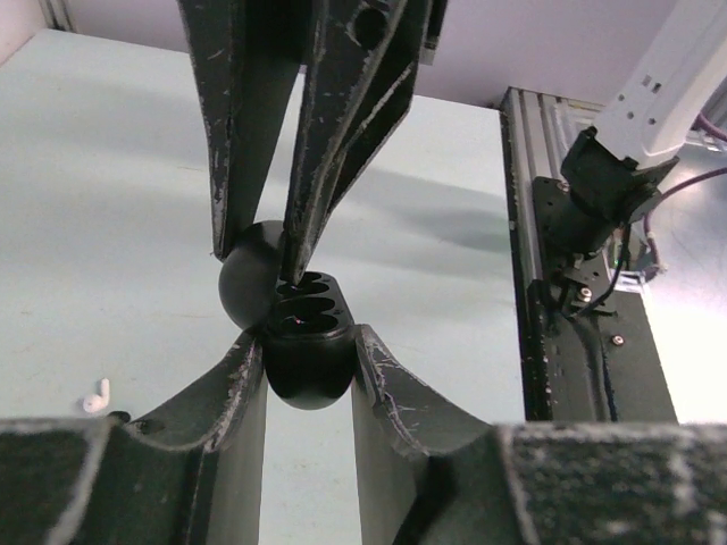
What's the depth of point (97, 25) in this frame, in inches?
29.7 in
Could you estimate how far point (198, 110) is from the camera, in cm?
64.1 cm
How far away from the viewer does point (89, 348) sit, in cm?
41.4 cm
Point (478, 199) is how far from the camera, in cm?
62.1 cm
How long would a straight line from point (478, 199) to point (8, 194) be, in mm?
545 mm
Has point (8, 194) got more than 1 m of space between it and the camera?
no
